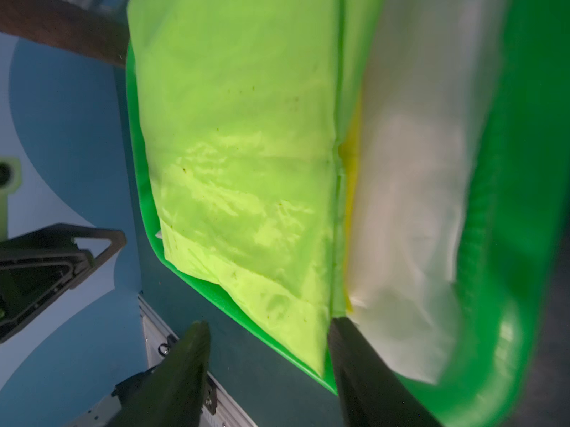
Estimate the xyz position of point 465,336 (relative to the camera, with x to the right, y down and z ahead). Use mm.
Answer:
(82, 53, 119)

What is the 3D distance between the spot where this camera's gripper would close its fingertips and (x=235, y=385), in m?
0.397

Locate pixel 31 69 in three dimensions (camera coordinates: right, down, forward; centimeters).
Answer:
(-54.2, -28.7, 45.3)

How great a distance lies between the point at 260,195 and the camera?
5.92 inches

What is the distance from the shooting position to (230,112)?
14.7cm

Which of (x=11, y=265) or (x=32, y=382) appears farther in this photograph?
(x=32, y=382)

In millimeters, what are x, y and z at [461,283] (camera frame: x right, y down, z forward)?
(82, 30, 121)

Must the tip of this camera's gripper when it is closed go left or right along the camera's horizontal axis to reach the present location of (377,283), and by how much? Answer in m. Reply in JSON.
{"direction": "right", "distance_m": 0.063}

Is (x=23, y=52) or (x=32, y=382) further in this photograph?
(x=32, y=382)

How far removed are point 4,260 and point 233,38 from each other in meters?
0.217

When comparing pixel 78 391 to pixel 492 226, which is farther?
pixel 78 391

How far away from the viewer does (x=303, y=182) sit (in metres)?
0.132

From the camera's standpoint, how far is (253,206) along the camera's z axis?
155 mm

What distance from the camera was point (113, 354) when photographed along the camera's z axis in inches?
27.59

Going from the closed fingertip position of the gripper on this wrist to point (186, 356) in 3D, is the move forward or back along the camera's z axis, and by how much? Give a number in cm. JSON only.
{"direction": "back", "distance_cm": 2.4}

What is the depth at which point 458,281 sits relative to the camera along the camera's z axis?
0.123 metres

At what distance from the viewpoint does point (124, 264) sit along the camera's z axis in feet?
2.183

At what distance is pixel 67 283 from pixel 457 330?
277 mm

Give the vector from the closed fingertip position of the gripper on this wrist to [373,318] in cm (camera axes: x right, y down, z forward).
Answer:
(6.1, 1.0, 5.5)

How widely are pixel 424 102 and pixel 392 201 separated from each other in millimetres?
48

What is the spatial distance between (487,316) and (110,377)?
3.215ft

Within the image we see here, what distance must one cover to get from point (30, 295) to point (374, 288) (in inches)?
10.14

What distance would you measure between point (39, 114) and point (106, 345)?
612mm

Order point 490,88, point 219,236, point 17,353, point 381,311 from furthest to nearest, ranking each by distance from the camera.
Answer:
point 17,353 → point 219,236 → point 381,311 → point 490,88

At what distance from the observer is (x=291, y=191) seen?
0.137 meters

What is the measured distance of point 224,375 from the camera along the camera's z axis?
430 millimetres

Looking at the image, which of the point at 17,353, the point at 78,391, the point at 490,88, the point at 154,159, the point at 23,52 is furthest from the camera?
the point at 78,391
